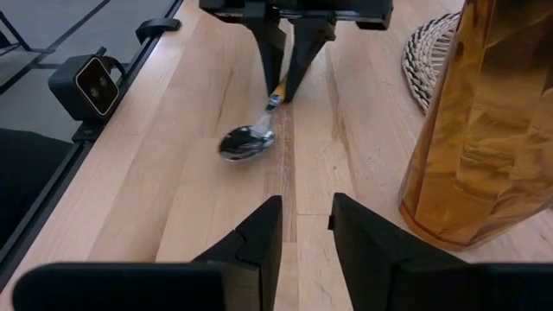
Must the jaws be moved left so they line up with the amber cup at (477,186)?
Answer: No
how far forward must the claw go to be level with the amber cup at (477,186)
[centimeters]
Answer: About 3.0 cm along the axis.
